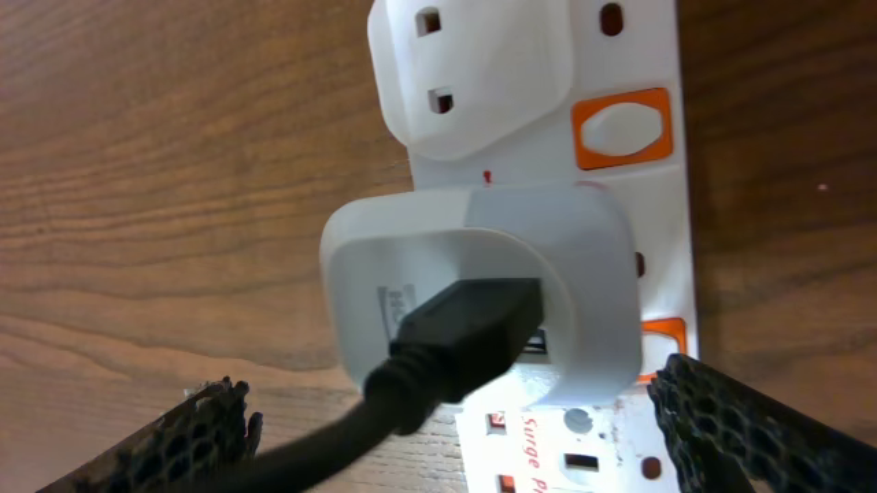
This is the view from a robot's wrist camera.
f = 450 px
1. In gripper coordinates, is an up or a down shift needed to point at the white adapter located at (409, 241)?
up
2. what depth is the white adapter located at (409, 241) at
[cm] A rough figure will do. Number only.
9
